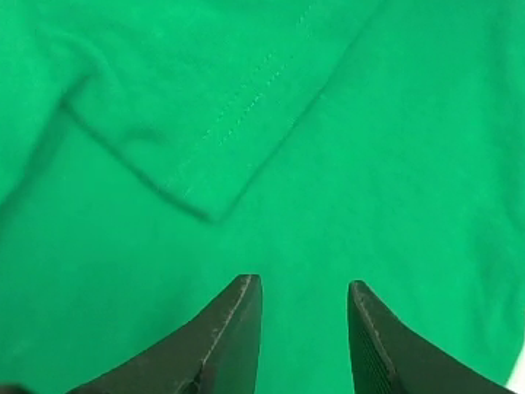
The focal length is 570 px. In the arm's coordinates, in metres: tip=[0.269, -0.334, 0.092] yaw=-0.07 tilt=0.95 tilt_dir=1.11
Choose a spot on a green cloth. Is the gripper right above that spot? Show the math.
Green cloth: at (143, 85)
Where the gripper would land: (215, 266)
Offset right in the image ≈ -0.026 m
Offset up in the image ≈ 0.062 m
Image right, in the arm's axes = (cos(yaw), sin(yaw)) = (cos(-0.07), sin(-0.07)) = (0.998, -0.070)
Image up, in the arm's axes = (-sin(yaw), cos(yaw)) = (0.070, 0.998)
Move = offset right * image right + offset up * image up = -0.026 * (0.998, -0.070) + 0.062 * (0.070, 0.998) = (-0.022, 0.064) m
Target = tip + move = (0.269, -0.334) + (-0.022, 0.064) = (0.247, -0.270) m
Length of the move = sqrt((-0.022)^2 + 0.064^2) = 0.068 m
Lined up (within 0.02 m)? 0.068 >= 0.02, so no
